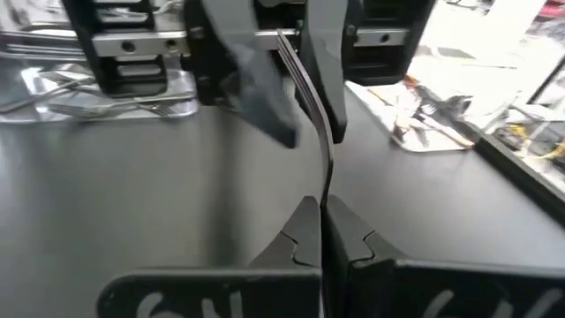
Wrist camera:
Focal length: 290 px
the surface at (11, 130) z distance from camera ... 324 millimeters.
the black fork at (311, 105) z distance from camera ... 115 millimeters.
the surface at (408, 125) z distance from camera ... 470 millimeters.
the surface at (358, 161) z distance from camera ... 390 millimeters.
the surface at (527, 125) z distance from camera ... 2384 millimeters.
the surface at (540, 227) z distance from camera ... 350 millimeters.
